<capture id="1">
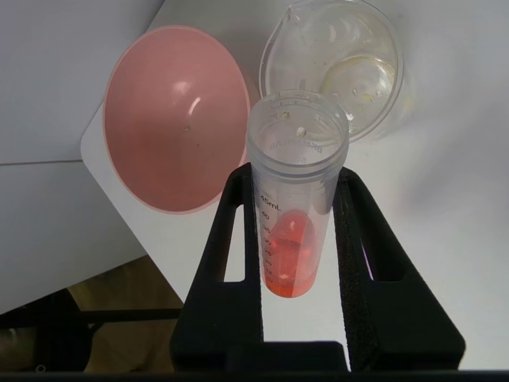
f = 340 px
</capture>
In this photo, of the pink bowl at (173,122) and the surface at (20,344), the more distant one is the surface at (20,344).
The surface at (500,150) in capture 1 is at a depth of 241 mm.
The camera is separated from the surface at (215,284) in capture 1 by 81 mm.
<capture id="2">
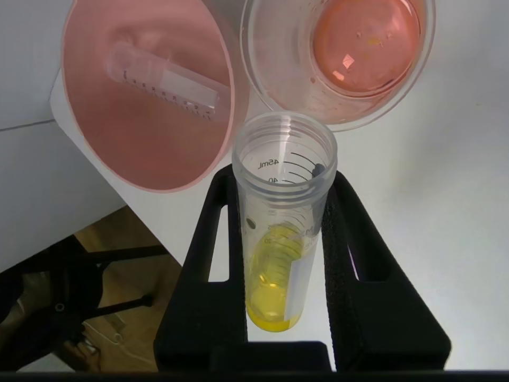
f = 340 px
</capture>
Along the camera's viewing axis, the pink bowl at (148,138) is 295 mm out.
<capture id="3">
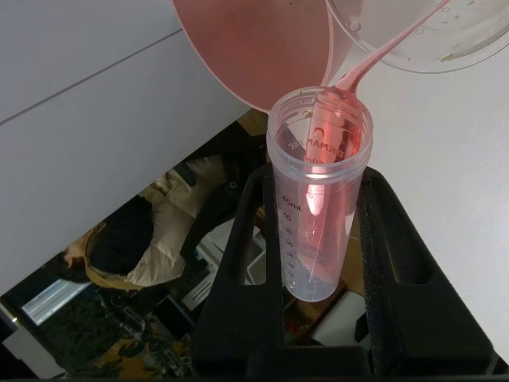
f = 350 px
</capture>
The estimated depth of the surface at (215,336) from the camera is 71 mm.
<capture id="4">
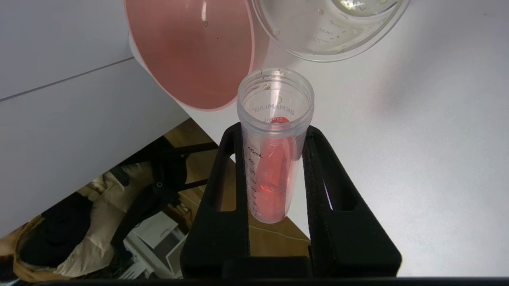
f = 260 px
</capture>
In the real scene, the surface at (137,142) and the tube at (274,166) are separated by 694 mm, point to point.
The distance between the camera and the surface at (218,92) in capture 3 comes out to 684 mm.
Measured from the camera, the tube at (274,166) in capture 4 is 118 mm away.
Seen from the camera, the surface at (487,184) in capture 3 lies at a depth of 256 mm.
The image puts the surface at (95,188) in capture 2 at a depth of 689 mm.
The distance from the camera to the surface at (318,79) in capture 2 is 253 mm.
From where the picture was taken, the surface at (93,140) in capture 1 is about 431 mm away.
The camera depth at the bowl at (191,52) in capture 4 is 293 mm.
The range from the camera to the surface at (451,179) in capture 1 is 258 mm.
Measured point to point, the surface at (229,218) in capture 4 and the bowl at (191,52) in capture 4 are 256 mm apart.
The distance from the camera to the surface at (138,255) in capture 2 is 1145 mm.
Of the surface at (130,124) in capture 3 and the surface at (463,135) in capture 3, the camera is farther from the surface at (130,124) in capture 3.
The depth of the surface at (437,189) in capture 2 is 246 mm.
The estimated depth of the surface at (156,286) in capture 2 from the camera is 1727 mm.
